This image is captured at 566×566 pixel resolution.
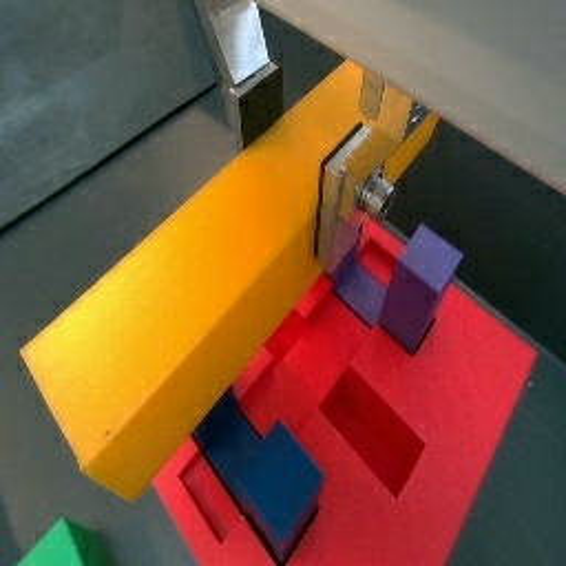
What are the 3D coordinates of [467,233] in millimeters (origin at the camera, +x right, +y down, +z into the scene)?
(176, -34, 315)

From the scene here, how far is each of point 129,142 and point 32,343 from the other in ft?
1.30

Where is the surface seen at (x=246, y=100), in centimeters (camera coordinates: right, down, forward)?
(-1.1, -5.1, 12.7)

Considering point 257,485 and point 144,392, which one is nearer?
point 144,392

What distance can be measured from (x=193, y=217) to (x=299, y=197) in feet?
0.12

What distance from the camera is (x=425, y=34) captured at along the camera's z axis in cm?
5.4

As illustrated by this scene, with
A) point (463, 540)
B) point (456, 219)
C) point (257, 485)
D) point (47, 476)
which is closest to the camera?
point (257, 485)

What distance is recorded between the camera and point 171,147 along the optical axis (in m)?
0.44

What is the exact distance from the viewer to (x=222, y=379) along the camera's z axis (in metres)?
0.12

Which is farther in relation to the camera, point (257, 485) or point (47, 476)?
point (47, 476)

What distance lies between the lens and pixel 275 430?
169mm

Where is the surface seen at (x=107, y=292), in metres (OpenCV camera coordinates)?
(-0.053, 0.002, 0.107)

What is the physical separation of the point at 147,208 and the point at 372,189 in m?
0.34

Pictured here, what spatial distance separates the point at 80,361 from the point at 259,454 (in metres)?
0.09

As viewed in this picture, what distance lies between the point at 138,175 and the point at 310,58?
24.3cm

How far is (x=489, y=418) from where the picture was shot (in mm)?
223

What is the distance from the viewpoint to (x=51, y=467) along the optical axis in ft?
0.88

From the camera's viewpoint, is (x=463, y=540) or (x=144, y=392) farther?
(x=463, y=540)

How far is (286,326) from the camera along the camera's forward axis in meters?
0.27

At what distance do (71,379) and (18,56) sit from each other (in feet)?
1.40

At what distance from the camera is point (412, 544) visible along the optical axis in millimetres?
192

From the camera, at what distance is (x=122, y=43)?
0.44 metres

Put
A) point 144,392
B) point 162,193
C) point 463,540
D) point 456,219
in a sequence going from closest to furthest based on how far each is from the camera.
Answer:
point 144,392, point 463,540, point 456,219, point 162,193
